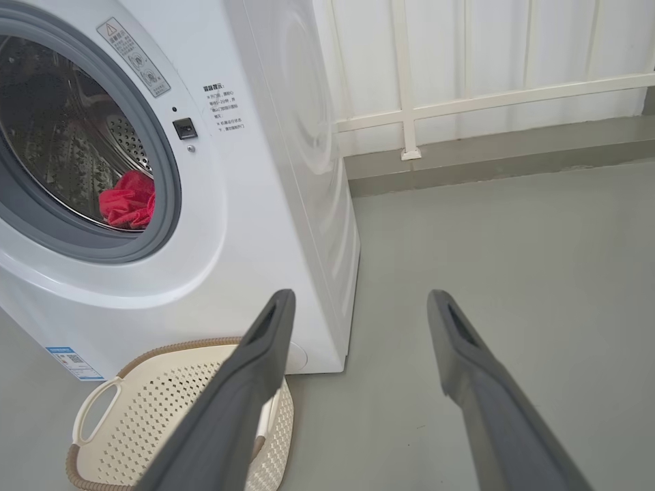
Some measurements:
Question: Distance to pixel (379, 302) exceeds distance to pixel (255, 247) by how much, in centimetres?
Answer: 31.0

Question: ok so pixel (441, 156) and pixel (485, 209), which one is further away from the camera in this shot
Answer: pixel (441, 156)

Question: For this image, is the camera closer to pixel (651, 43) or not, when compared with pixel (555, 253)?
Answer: no

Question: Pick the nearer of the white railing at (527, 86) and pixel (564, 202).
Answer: pixel (564, 202)

